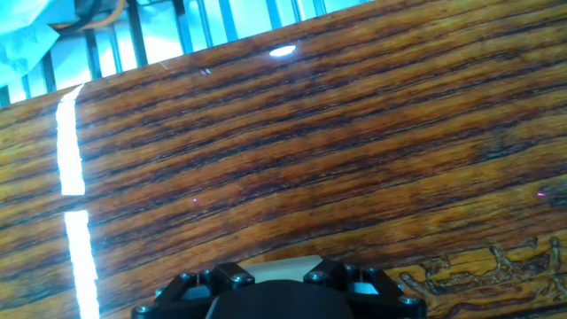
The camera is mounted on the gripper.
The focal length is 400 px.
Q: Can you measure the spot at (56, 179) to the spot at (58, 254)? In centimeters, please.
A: roughly 6.2 centimeters
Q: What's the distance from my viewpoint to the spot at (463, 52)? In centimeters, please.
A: 34.6 centimeters.
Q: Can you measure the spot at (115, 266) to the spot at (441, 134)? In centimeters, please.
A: 29.1 centimeters or so.
